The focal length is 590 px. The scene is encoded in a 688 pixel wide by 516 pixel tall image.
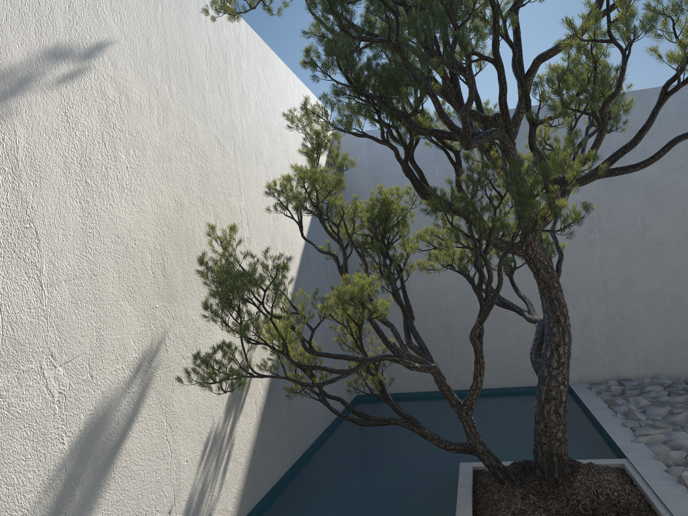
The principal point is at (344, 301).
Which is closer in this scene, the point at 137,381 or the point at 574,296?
the point at 137,381

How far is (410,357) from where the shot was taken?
3163mm

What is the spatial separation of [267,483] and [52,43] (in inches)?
103

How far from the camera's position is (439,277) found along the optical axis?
6.08 metres

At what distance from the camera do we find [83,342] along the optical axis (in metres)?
2.06

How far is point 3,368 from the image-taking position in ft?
5.60

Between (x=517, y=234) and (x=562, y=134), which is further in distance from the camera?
(x=562, y=134)

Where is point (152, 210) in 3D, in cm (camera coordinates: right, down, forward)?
(-83, -39, 257)

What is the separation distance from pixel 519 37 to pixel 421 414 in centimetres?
350

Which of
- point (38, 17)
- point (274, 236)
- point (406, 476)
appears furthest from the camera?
point (274, 236)

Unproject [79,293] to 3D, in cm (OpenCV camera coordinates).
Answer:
(-92, -2, 206)

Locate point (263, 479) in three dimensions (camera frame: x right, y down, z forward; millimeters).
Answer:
(-484, 1066, 3554)

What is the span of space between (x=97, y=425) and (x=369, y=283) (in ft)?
4.03

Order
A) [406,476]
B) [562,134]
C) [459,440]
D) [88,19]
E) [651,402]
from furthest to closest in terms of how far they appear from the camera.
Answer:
[562,134]
[651,402]
[459,440]
[406,476]
[88,19]

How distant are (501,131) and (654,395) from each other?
3.45 metres

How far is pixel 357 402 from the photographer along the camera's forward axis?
245 inches

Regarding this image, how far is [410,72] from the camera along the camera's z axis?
87.0 inches

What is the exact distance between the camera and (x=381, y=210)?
12.3 feet

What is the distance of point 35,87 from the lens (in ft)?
6.33

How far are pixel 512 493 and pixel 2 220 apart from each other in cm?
261

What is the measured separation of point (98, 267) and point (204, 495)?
125cm

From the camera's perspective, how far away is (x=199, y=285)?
9.68 feet

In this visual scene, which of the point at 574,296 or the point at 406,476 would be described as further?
the point at 574,296
